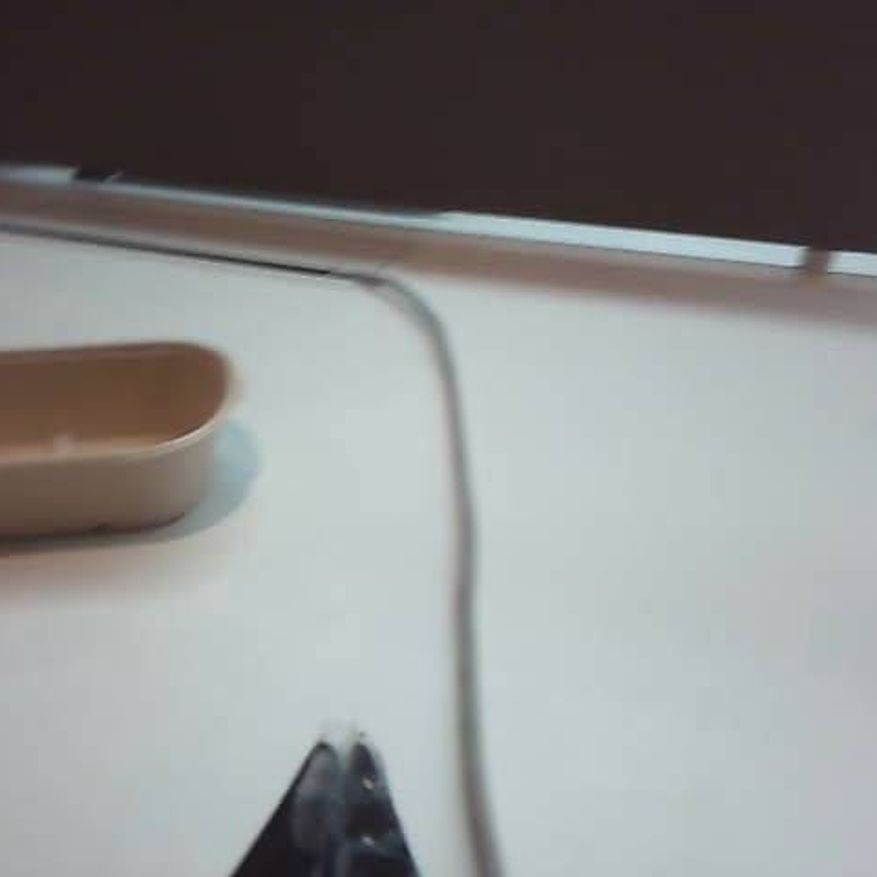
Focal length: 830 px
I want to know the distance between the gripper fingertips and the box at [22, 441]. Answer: About 38.5 cm straight-line.
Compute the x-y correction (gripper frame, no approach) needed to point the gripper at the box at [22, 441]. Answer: Move the gripper 19.8 cm to the left and 14.4 cm down.
